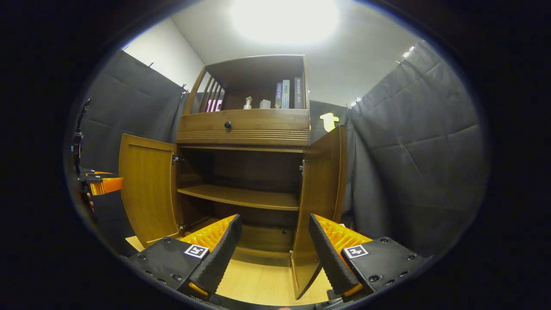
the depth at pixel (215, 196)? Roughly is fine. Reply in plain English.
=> Maybe 0.51 m.
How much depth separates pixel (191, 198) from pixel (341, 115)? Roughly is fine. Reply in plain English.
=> Something like 0.74 m.
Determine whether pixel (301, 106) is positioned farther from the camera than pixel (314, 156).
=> yes
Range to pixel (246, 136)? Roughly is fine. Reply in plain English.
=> About 0.47 m from the camera.
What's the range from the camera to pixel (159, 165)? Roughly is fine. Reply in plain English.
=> Estimated at 0.41 m.
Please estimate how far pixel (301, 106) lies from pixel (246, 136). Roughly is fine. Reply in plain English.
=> Close to 0.31 m.
